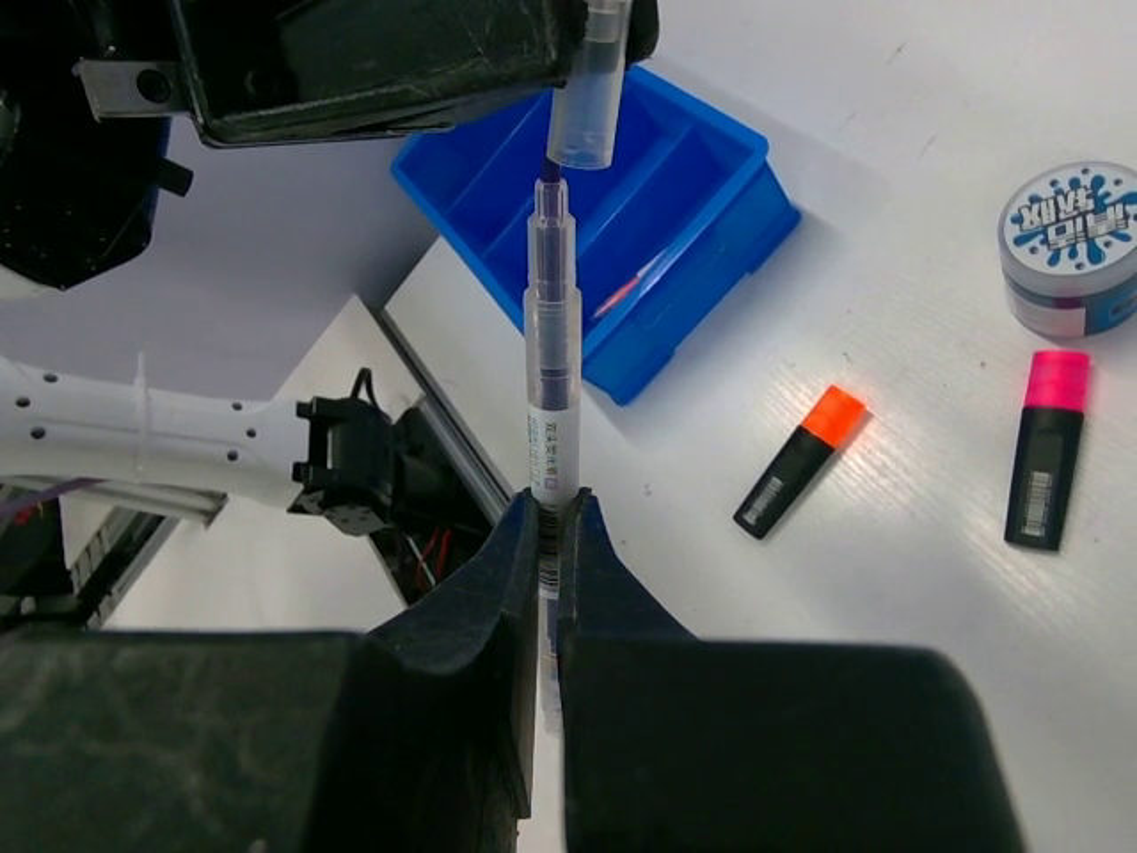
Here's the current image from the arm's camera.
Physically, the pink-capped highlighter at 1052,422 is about ten centimetres in length.
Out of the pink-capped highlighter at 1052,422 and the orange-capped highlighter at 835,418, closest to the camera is the pink-capped highlighter.
